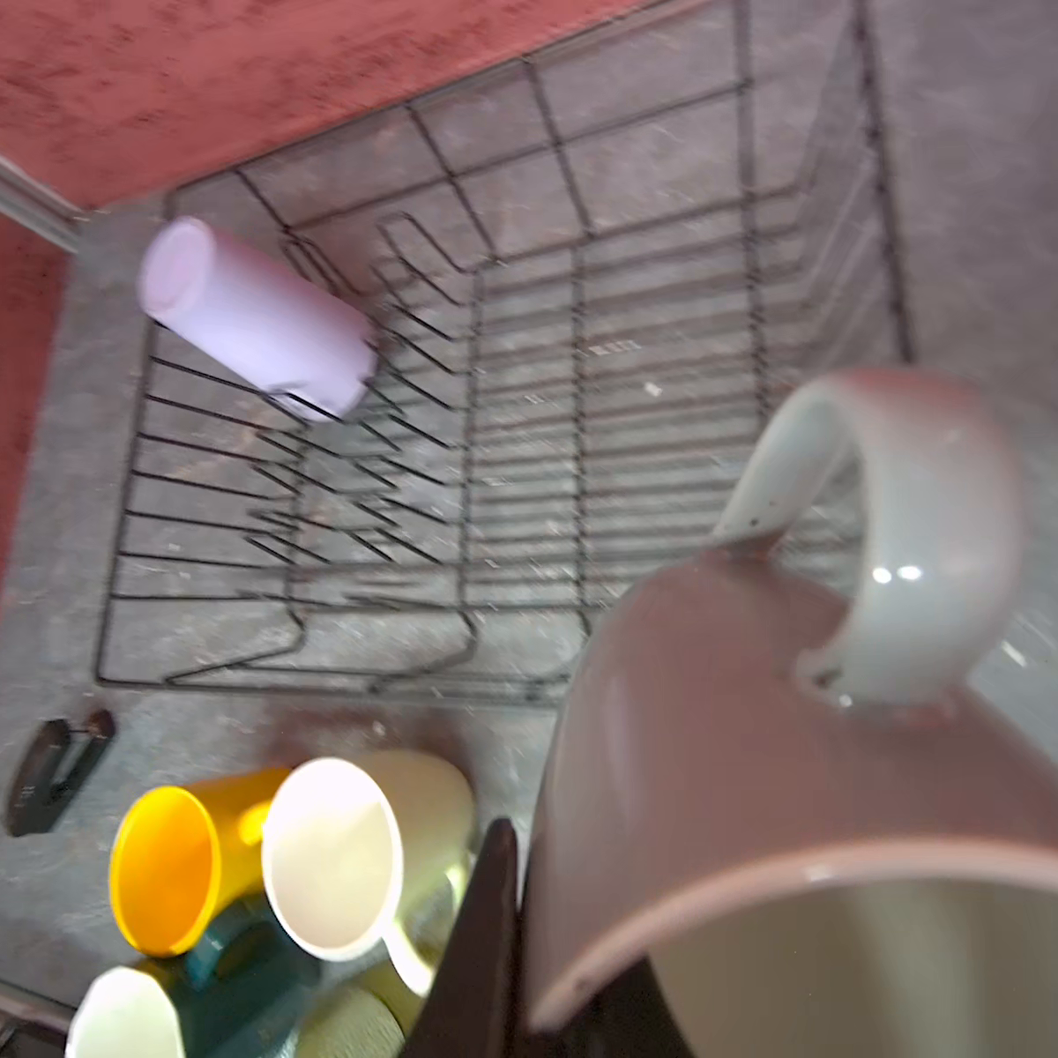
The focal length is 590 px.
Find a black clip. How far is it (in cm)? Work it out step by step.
Location: (40, 799)
Endpoints: (26, 752), (81, 786)
Size in the image = sqrt((81 - 26)^2 + (786 - 752)^2) = 65 px
Real size: about 4.9 cm
Depth = focal length * real size / size in the image = 590 * 4.9 / 65 = 44.5 cm
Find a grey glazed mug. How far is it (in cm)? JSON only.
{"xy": [804, 831], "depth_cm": 5.3}
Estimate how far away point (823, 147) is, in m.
0.38
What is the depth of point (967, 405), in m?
0.06
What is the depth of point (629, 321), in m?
0.40
